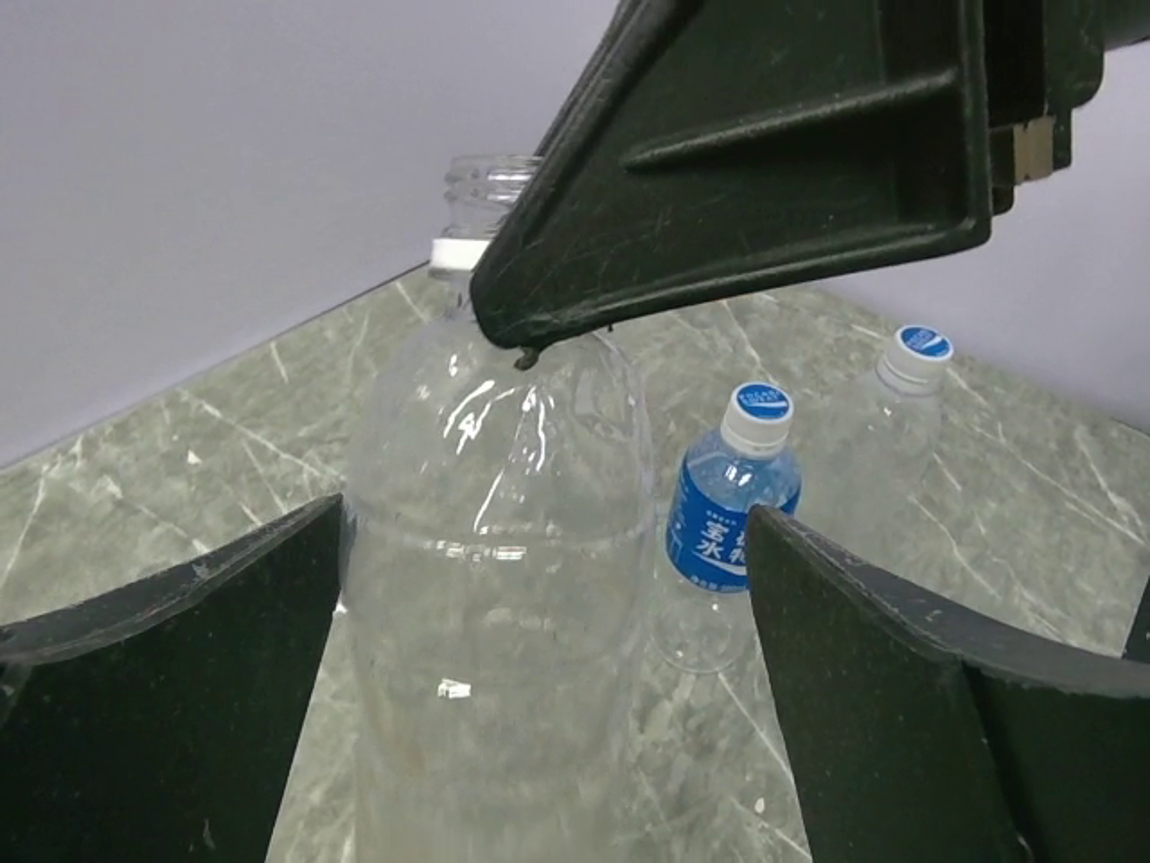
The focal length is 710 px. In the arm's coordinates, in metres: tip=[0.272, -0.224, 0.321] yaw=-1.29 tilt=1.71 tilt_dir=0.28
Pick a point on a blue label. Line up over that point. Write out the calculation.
Blue label: at (928, 342)
Spot straight below the gripper: (544, 519)
Offset right in the picture: about 0.188 m
Offset up in the picture: about 0.202 m
Picture right, in the arm's axes = (cos(yaw), sin(yaw)) = (cos(-1.29), sin(-1.29)) = (0.277, -0.961)
Picture up, in the arm's axes = (-sin(yaw), cos(yaw)) = (0.961, 0.277)
Move = offset right * picture right + offset up * picture up = 0.188 * (0.277, -0.961) + 0.202 * (0.961, 0.277) = (0.246, -0.125) m
Goal = tip + move = (0.272, -0.224) + (0.246, -0.125) = (0.518, -0.349) m
Distance to move = sqrt(0.246^2 + (-0.125)^2) = 0.276 m
Lined up before moving (within 0.02 m)? 0.276 >= 0.02, so no
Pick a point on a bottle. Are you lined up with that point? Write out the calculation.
Bottle: at (741, 466)
Spot straight below the gripper: (544, 519)
Offset right in the picture: about 0.088 m
Offset up in the picture: about 0.142 m
Picture right, in the arm's axes = (cos(yaw), sin(yaw)) = (cos(-1.29), sin(-1.29)) = (0.277, -0.961)
Picture up, in the arm's axes = (-sin(yaw), cos(yaw)) = (0.961, 0.277)
Move = offset right * picture right + offset up * picture up = 0.088 * (0.277, -0.961) + 0.142 * (0.961, 0.277) = (0.161, -0.045) m
Goal = tip + move = (0.272, -0.224) + (0.161, -0.045) = (0.433, -0.269) m
Distance to move = sqrt(0.161^2 + (-0.045)^2) = 0.167 m
Lined up (within 0.02 m)? 0.167 >= 0.02, so no
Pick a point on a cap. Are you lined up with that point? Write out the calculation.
Cap: at (760, 412)
Spot straight below the gripper: (544, 519)
Offset right in the picture: about 0.093 m
Offset up in the picture: about 0.150 m
Picture right, in the arm's axes = (cos(yaw), sin(yaw)) = (cos(-1.29), sin(-1.29)) = (0.277, -0.961)
Picture up, in the arm's axes = (-sin(yaw), cos(yaw)) = (0.961, 0.277)
Move = offset right * picture right + offset up * picture up = 0.093 * (0.277, -0.961) + 0.150 * (0.961, 0.277) = (0.170, -0.048) m
Goal = tip + move = (0.272, -0.224) + (0.170, -0.048) = (0.442, -0.272) m
Distance to move = sqrt(0.170^2 + (-0.048)^2) = 0.177 m
Lined up (within 0.02 m)? 0.177 >= 0.02, so no
